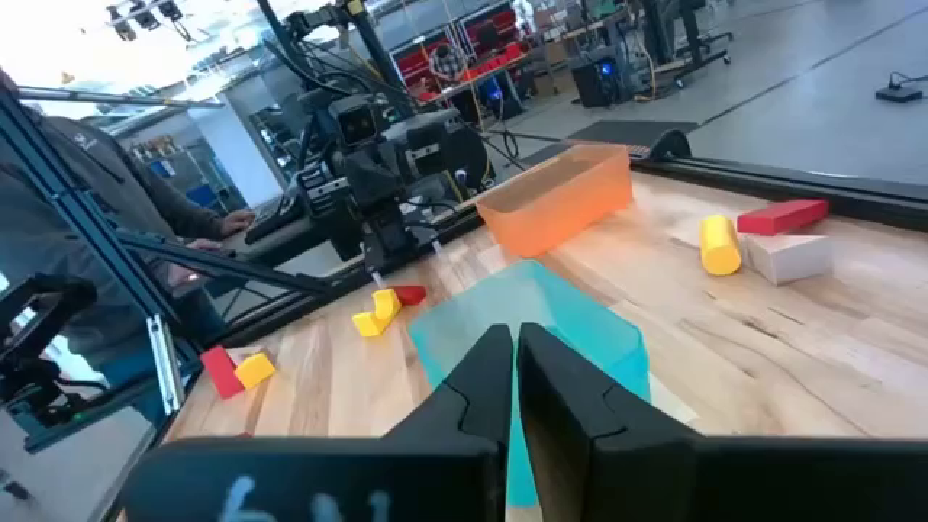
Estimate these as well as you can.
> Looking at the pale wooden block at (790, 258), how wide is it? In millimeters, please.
36 millimeters.
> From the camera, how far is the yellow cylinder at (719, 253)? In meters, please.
0.391 meters.
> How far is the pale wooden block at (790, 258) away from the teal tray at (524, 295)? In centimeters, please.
21.3 centimeters.
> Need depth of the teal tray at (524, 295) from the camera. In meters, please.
0.435 meters.
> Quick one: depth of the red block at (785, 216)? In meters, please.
0.375 meters.
